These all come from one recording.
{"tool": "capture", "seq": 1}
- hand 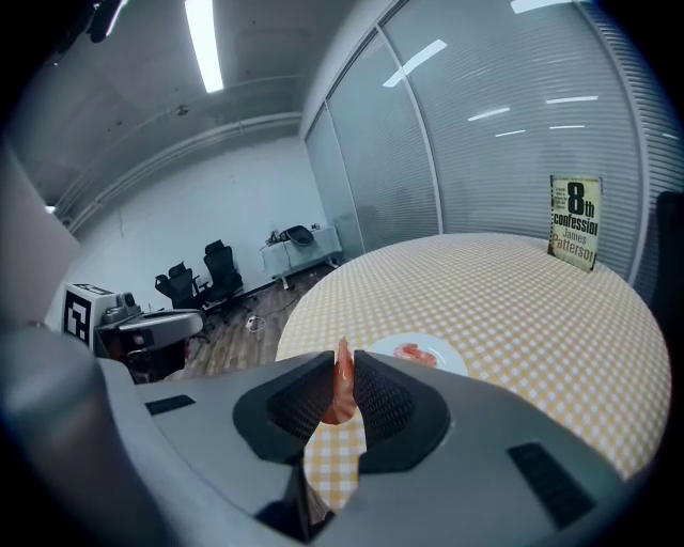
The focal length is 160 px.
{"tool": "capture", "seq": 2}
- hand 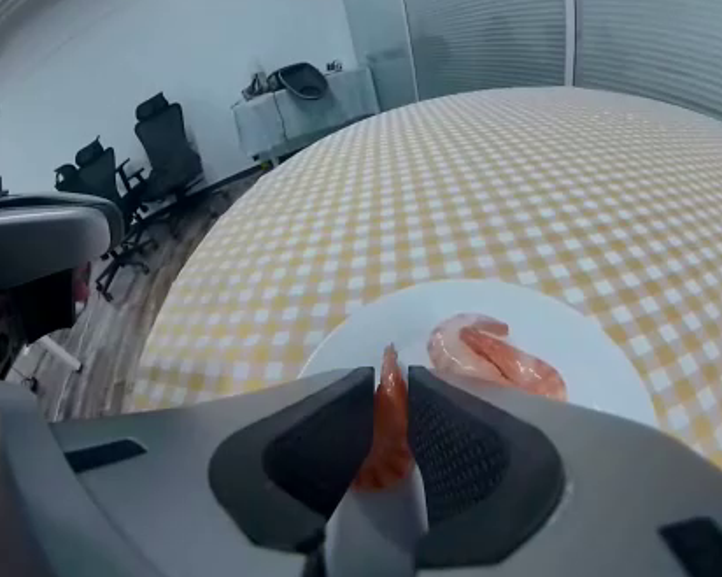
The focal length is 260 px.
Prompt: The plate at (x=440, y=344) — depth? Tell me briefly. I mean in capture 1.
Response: Roughly 0.21 m from the viewpoint.

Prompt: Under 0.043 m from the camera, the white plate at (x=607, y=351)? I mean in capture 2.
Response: Nope

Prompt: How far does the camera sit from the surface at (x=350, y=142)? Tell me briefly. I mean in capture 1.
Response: It's about 1.41 m away.

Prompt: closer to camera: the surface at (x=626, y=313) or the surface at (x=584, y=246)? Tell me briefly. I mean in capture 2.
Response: The surface at (x=626, y=313) is closer to the camera.

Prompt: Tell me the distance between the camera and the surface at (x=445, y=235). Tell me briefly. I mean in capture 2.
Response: Its depth is about 0.18 m.

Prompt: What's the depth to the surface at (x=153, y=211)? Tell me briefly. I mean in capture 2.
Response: Roughly 2.33 m.

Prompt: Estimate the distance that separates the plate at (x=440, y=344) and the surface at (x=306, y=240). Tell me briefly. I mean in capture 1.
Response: My estimate is 2.26 m.

